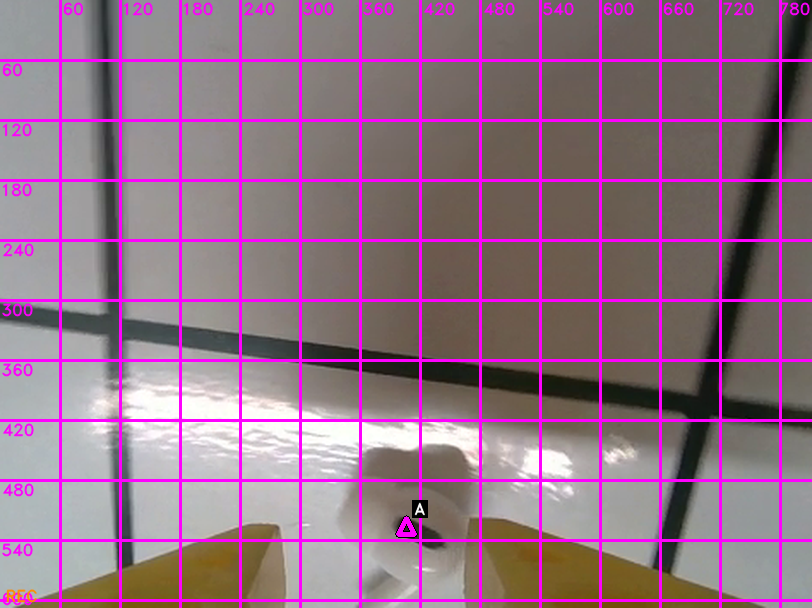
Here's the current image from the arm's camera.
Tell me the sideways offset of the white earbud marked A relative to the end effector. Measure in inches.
Approximately 0.2 in to the right.
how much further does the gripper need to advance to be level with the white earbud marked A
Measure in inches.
About 0.6 in along the axis.
